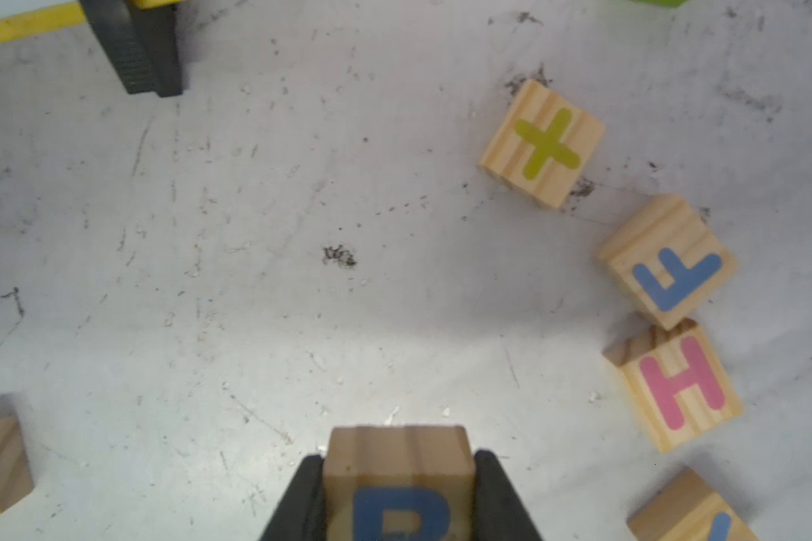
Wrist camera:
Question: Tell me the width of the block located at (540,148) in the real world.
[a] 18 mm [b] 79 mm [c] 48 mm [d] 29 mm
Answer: d

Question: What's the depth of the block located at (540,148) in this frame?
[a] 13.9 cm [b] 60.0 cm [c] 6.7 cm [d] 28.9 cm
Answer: a

